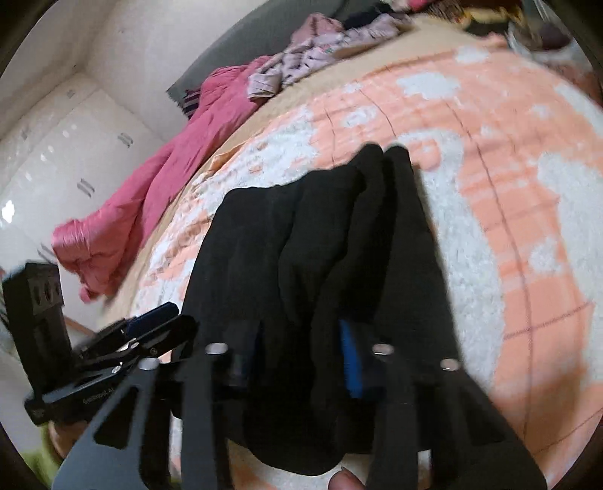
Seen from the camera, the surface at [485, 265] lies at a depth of 112 mm.
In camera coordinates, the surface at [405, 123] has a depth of 233 mm.
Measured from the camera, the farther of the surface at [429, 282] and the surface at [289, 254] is the surface at [289, 254].
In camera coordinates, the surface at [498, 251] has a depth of 110 mm.
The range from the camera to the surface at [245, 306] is 152 mm.
